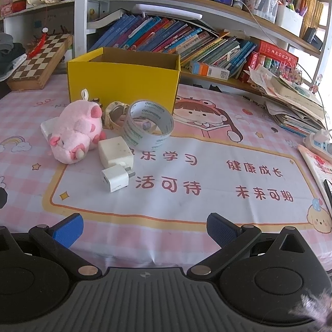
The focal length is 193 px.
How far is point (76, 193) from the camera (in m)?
0.252
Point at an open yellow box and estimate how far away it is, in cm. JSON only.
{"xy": [124, 75], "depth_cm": 34.6}
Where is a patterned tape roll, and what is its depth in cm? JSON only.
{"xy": [115, 115], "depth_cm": 36.6}
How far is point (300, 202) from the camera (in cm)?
27.4
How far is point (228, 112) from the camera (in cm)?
49.3
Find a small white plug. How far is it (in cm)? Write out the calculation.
Position in the image: (115, 181)
Edge pixels: (114, 165), (123, 187)
Size in the image = √((123 - 114)² + (187 - 165)²) = 24 px
Actual size ≈ 3.1 cm
Distance = focal length · actual size / size in the image = 193 · 3.1 / 24 = 24.9 cm
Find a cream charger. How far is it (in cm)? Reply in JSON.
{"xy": [115, 152], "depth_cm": 27.9}
